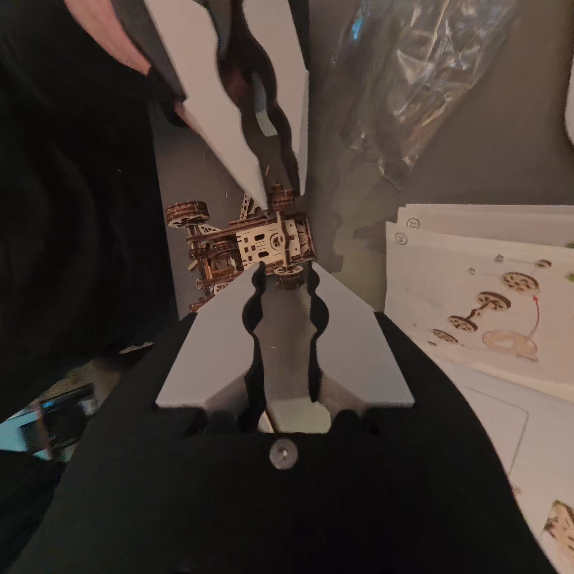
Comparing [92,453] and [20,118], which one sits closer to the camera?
[92,453]

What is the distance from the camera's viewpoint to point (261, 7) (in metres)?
0.118

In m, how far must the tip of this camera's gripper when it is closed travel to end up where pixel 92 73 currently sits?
0.283

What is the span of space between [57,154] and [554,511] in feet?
1.627

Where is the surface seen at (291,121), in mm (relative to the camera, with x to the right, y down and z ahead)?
(3, -92, 135)

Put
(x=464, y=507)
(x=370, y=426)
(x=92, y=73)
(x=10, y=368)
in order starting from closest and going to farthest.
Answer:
(x=464, y=507) → (x=370, y=426) → (x=92, y=73) → (x=10, y=368)

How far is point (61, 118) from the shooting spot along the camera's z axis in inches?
11.00

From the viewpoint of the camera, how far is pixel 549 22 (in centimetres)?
9.9

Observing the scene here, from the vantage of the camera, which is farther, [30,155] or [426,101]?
[30,155]

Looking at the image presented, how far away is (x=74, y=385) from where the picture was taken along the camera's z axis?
10.530ft

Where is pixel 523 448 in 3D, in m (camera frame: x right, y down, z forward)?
(0.116, 0.080, 0.119)

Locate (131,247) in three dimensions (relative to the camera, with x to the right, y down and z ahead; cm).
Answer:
(-21.5, -5.4, 33.2)

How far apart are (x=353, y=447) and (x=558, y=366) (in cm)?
11.4

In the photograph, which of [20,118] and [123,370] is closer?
[20,118]

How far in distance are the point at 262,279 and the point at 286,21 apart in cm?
13.3

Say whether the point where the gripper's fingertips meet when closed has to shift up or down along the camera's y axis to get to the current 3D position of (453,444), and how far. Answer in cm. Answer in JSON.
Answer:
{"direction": "down", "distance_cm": 5.1}

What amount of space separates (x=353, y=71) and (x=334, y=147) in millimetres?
41

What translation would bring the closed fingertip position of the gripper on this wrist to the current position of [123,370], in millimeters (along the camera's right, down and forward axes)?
(-253, 144, 219)

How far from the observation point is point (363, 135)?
153 millimetres

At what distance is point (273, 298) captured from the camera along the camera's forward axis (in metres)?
0.234

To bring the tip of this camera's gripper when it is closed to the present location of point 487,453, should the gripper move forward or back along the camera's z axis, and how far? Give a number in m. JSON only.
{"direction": "back", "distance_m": 0.099}

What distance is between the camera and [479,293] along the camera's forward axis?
101 millimetres

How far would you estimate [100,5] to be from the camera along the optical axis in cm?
14.2

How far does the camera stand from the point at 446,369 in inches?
5.58

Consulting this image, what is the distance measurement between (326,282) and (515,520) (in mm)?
84

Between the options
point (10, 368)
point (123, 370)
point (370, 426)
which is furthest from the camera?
point (123, 370)

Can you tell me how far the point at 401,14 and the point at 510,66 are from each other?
0.057m
